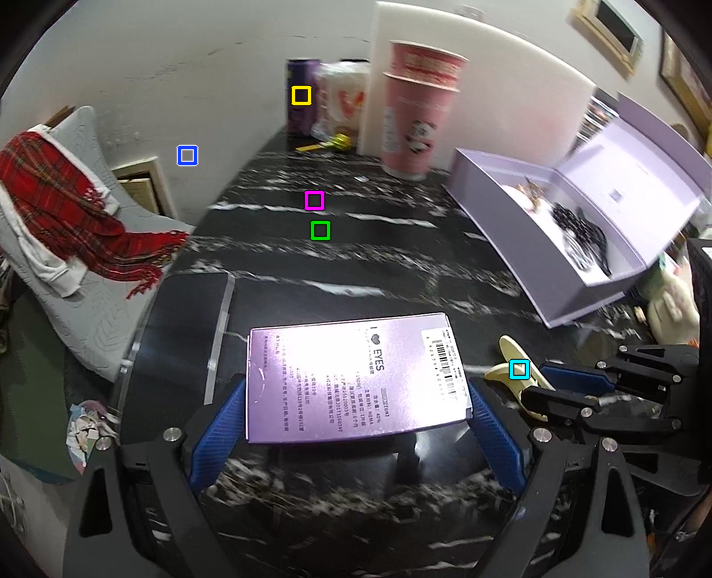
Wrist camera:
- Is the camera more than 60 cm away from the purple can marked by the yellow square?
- No
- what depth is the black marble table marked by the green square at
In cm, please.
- The distance between the lens and the black marble table marked by the green square is 24.3 cm.
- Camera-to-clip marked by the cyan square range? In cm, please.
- From the look of it, the clip marked by the cyan square is 14.9 cm from the camera.
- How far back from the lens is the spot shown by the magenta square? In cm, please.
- Along the camera's viewing axis, the spot shown by the magenta square is 27.4 cm out.
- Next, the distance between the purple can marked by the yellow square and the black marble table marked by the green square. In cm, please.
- The 3D distance between the purple can marked by the yellow square and the black marble table marked by the green square comes to 27.6 cm.
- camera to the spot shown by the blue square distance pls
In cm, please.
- The spot shown by the blue square appears at a camera distance of 57.4 cm.
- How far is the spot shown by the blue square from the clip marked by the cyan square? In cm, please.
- The direct distance between the spot shown by the blue square and the clip marked by the cyan square works out to 84.0 cm.
